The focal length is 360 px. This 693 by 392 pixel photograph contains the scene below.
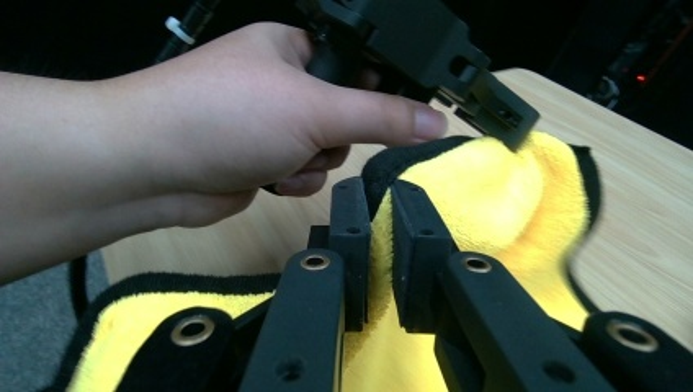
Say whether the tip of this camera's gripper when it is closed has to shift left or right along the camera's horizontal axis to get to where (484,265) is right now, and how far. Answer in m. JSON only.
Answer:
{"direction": "right", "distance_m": 0.019}

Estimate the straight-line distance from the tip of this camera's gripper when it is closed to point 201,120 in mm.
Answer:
67

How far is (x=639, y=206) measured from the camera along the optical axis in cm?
33.2

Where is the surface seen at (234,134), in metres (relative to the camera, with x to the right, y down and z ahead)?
(-0.039, -0.021, 0.125)

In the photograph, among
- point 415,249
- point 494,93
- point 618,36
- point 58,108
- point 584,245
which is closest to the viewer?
point 415,249

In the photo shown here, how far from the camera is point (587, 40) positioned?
1.219 m

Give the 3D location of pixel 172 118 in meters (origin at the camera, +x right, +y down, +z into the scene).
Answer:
(-0.059, -0.026, 0.120)

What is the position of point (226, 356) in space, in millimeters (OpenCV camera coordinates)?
(-18, 24, 54)

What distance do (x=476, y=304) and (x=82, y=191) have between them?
0.128 meters

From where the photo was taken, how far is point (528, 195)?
0.588ft

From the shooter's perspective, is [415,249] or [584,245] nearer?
[415,249]

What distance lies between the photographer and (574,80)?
4.357ft

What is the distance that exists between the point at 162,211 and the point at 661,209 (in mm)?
416

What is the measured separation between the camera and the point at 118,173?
0.121 meters

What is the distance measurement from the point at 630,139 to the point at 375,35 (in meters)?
0.450

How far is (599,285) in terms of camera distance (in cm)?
25.5

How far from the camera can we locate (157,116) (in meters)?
0.119

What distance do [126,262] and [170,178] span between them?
5.32 inches

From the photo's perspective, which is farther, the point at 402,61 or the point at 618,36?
the point at 618,36

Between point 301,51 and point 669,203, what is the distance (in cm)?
38.6

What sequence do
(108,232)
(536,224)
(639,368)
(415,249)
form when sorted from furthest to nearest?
(536,224)
(108,232)
(415,249)
(639,368)

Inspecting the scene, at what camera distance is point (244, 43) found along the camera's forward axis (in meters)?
0.135

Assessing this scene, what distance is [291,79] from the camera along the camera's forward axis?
129 mm

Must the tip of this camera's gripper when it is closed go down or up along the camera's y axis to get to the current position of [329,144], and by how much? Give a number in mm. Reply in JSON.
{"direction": "up", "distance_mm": 27}

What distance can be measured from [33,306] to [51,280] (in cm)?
8.0

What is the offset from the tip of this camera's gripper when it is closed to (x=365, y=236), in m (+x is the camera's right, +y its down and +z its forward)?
(-0.005, 0.002, -0.035)
